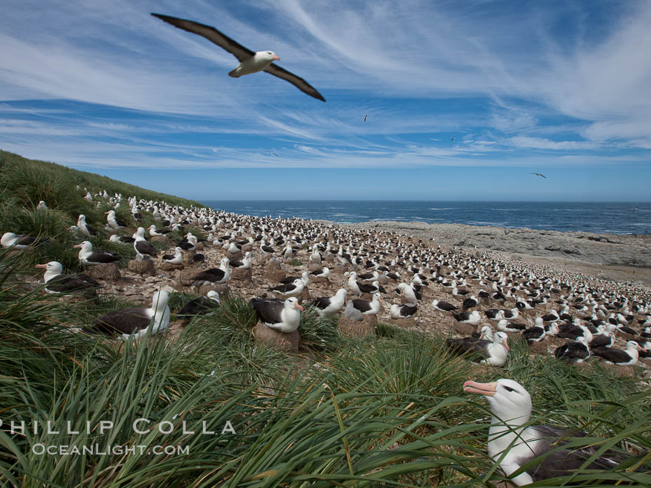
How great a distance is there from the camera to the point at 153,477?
5.05ft

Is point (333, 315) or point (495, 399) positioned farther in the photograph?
point (333, 315)

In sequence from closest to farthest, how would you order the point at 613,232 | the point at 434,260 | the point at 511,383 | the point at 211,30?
the point at 511,383, the point at 211,30, the point at 434,260, the point at 613,232

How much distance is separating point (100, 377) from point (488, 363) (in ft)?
18.3

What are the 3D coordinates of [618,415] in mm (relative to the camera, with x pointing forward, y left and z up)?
(3381, -2916, -1709)

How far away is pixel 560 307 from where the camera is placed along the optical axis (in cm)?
1925

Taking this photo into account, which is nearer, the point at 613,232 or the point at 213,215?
the point at 213,215

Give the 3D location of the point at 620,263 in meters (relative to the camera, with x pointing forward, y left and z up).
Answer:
(38.12, -33.10, -2.26)

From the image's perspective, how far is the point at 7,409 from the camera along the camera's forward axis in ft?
5.81

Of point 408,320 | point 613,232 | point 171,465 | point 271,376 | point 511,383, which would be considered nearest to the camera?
point 171,465

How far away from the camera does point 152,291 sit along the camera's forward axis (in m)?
8.04

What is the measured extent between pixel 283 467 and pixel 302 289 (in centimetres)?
823

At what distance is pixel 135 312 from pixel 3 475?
400cm

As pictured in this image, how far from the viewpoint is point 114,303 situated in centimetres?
585

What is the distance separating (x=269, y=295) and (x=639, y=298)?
28416 millimetres

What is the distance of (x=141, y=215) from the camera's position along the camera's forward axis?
17111mm

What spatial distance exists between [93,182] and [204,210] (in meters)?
8.50

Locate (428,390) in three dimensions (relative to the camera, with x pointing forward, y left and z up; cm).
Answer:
(337, -102, -146)

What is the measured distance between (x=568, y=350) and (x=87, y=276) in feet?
39.4

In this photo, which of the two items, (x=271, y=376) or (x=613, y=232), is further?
(x=613, y=232)

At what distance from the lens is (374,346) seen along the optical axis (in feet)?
16.1

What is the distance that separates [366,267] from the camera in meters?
19.3

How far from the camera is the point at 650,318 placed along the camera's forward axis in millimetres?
18426
